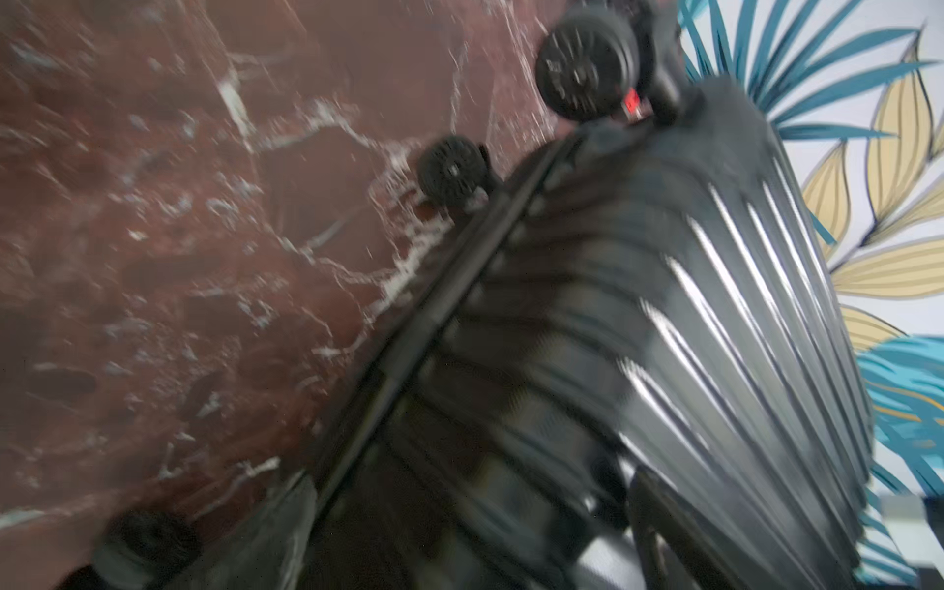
Input: How far should the fingers shift up or down, in the wrist frame, to be in line with the black caster wheel @ (149, 545)? Reply in plain English.
Output: Estimate: 128 mm down.
Input: Before grasping the black caster wheel @ (149, 545), does the gripper need to go left? (yes/no)
Output: yes
Input: How far is the black caster wheel @ (149, 545) beyond where the jaws currently end, along the gripper axis? Reply in plain English.
Output: Looks like 50 mm.
